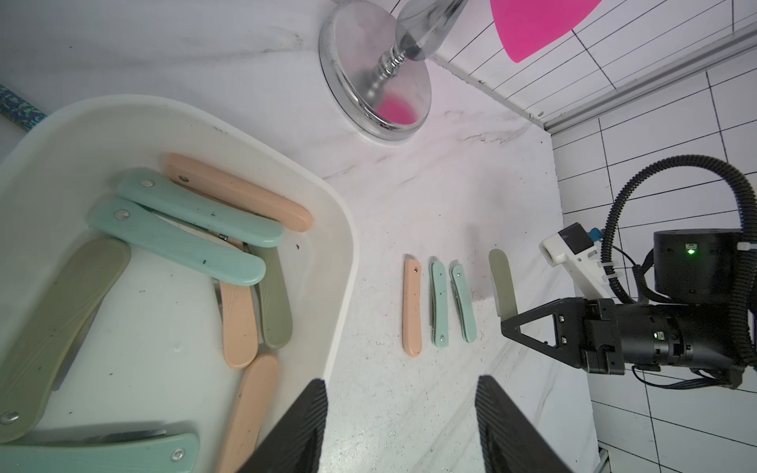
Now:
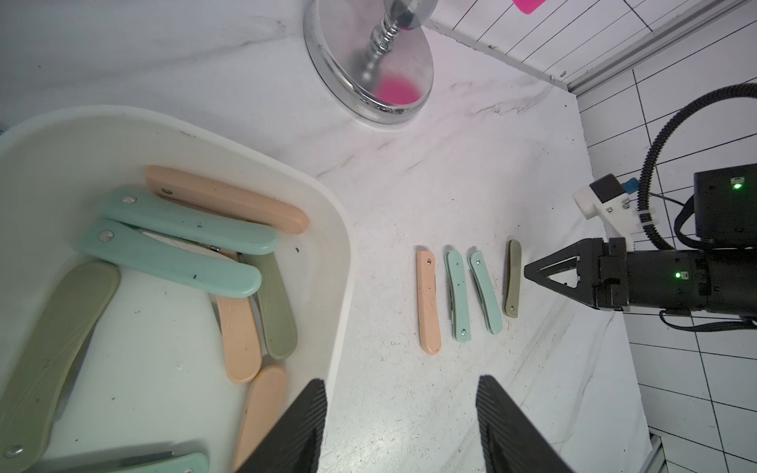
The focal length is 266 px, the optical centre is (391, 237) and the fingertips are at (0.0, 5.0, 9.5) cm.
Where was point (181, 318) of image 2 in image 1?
[184, 301]
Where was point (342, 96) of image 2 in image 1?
[349, 109]
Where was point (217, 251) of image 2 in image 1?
[224, 240]
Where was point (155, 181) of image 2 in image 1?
[176, 169]
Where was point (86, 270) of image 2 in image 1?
[99, 246]
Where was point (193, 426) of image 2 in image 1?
[185, 408]
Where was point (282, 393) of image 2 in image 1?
[274, 381]
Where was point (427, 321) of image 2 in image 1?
[411, 325]
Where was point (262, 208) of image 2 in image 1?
[273, 204]
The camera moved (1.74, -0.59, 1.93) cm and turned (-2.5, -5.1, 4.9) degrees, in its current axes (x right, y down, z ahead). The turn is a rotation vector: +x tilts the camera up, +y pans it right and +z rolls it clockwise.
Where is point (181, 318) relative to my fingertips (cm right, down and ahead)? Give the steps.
Same point in image 1: (184, 301)
Lens distortion: small
Corrected for the turn = (184, 301) rotated by (2.5, 5.1, -4.9) degrees = (227, 301)
Shift in x = 227 - 181 = 46 px
Pixels from centre = 227 - 391 = -164 px
Depth = (focal length · move right - pixels from centre · move ahead) / shift = (266 · 1.74 - (-164) · 1.93) / 46 = (462.84 - (-316.52)) / 46 = 779.36 / 46 = 16.9 cm
Right of the camera ≈ -13.4 cm
Down from the camera ≈ 4.9 cm
From the fingertips = (right, down, depth) - fingertips = (-13.4, 4.9, 16.9) - (0.0, 5.0, 9.5) = (-13.4, -0.1, 7.4) cm
Would closing now pinch that exact spot? no
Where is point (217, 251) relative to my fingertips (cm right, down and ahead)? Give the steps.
Same point in image 1: (224, 240)
Lens distortion: small
Corrected for the turn = (224, 240) rotated by (2.5, 5.1, -4.9) degrees = (256, 241)
Shift in x = 256 - 217 = 39 px
Pixels from centre = 256 - 391 = -135 px
Depth = (focal length · move right - pixels from centre · move ahead) / shift = (266 · 1.74 - (-135) · 1.93) / 39 = (462.84 - (-260.55)) / 39 = 723.39 / 39 = 18.5 cm
Right of the camera = (x - centre x) · depth / focal length = (217 - 391) · 18.5 / 266 = -12.1 cm
Down from the camera = (y - centre y) · depth / focal length = (251 - 237) · 18.5 / 266 = 1.0 cm
From the fingertips = (right, down, depth) - fingertips = (-12.1, 1.0, 18.5) - (0.0, 5.0, 9.5) = (-12.1, -4.0, 9.0) cm
Would closing now pinch that exact spot? no
